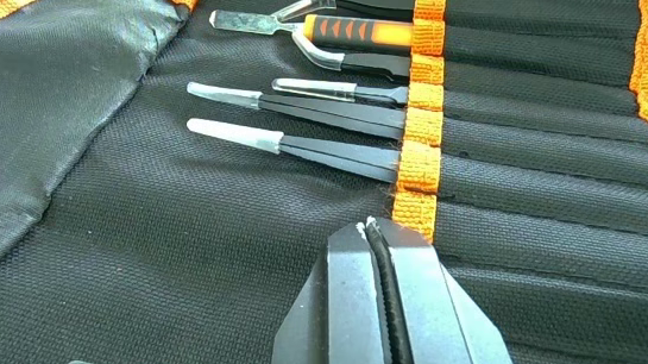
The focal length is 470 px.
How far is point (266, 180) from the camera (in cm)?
11.3
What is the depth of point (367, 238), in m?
0.091
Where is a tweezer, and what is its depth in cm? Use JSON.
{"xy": [373, 120], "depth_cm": 13.0}
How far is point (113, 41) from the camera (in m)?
0.142
